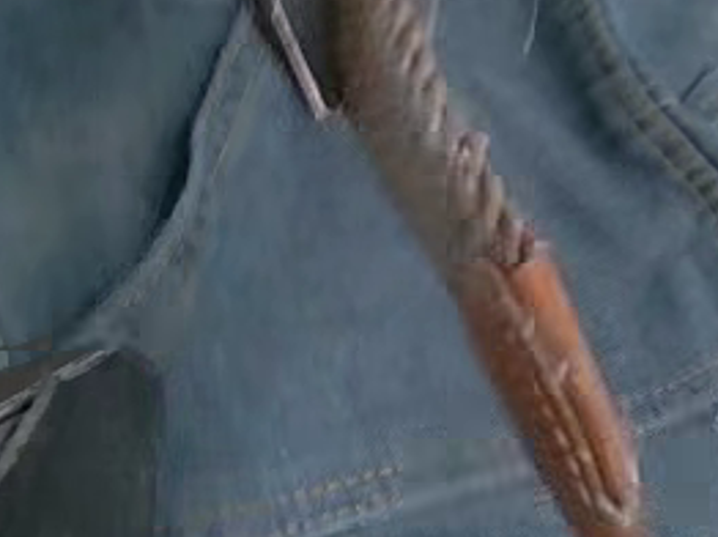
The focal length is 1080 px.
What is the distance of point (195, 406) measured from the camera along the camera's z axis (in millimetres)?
217

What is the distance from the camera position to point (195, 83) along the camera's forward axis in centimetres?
25.2

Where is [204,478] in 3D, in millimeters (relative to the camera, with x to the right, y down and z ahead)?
(-30, 40, 211)

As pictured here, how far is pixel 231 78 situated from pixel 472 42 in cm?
8.5

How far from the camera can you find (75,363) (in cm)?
8.4

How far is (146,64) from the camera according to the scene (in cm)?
24.7

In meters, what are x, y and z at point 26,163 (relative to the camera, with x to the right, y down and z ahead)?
(-0.066, -0.021, 0.221)

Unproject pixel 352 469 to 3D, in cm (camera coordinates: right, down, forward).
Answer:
(-0.1, 4.2, 22.8)

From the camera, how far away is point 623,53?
1.057ft

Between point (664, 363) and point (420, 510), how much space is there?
0.290 ft

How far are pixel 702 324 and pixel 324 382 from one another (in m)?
0.116

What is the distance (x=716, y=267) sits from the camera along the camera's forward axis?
0.300 m

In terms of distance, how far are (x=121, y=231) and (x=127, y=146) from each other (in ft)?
0.068

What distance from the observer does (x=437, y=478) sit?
0.779ft

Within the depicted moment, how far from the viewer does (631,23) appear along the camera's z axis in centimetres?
33.5

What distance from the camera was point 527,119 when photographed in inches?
12.05
